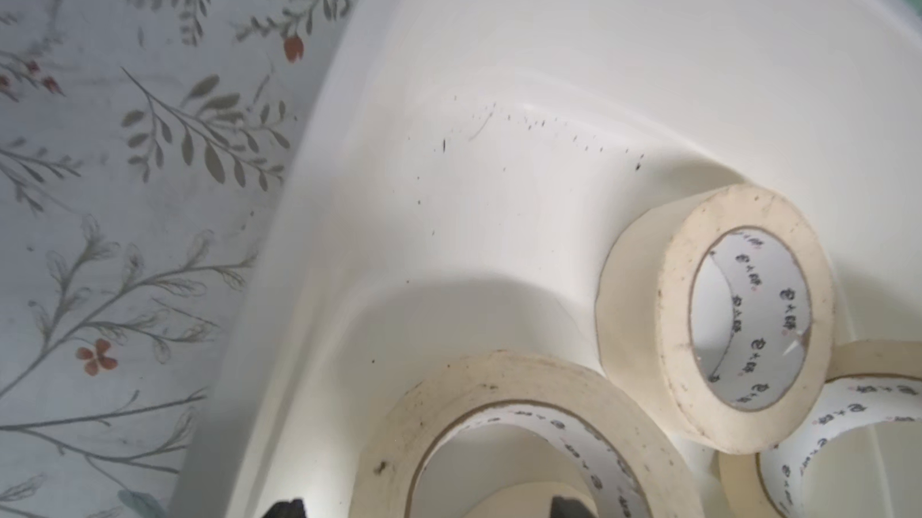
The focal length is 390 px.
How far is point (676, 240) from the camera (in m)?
0.17
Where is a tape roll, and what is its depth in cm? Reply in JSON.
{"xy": [655, 319], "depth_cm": 16.5}
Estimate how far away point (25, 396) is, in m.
0.14
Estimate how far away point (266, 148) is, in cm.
15.8
